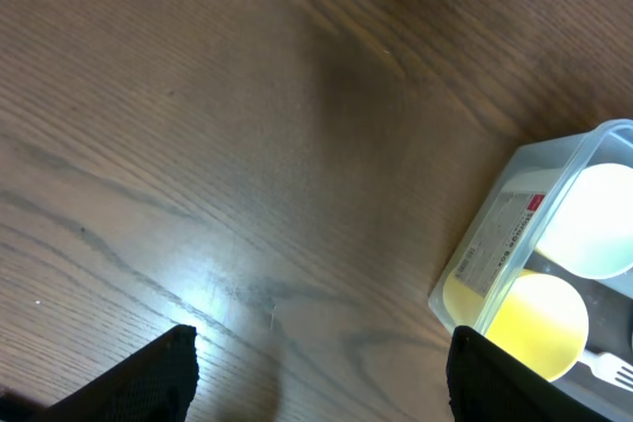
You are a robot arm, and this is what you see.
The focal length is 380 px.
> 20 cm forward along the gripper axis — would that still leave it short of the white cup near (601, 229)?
Nope.
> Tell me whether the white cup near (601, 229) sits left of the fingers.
Nope.
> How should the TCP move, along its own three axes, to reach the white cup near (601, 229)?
Right: 18.5 cm / down: 4.6 cm / forward: 14.4 cm.
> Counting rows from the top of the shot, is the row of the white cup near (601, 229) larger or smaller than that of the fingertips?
Smaller.
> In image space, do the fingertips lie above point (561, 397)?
Yep.
